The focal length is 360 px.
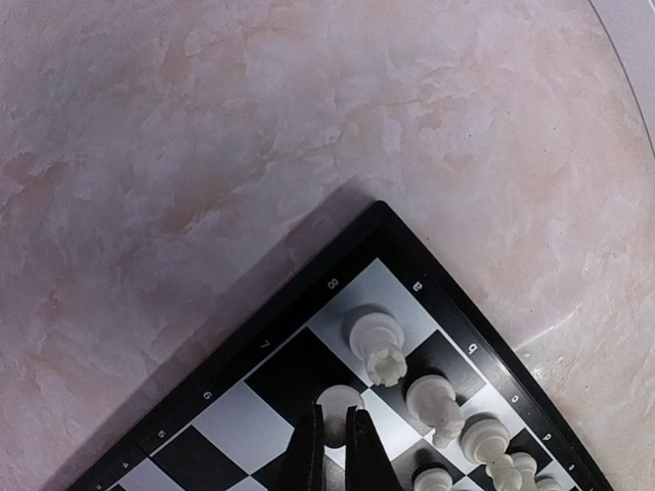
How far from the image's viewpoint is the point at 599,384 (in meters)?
0.136

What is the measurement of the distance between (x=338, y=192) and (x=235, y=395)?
8.3 cm

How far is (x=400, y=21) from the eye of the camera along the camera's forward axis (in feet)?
0.413

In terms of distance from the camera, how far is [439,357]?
11.9 centimetres

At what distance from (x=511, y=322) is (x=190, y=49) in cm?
17.5

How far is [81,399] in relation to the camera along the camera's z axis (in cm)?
14.1

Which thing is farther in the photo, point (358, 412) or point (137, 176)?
point (137, 176)

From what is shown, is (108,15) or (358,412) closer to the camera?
(358,412)

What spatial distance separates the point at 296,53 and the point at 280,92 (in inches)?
0.69

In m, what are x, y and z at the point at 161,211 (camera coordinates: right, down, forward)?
(-0.067, -0.014, 0.133)

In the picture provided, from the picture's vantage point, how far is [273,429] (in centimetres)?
12.2

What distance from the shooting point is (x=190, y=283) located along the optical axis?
0.135 meters

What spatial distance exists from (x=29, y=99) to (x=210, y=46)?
0.105 meters

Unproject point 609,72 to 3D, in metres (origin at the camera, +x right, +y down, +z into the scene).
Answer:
(0.137, -0.085, 0.125)

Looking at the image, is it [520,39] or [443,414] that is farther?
[520,39]

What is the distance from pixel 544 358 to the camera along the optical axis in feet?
0.444

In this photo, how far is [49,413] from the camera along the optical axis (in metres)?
0.142

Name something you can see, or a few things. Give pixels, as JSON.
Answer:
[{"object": "rook", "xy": [377, 346]}]
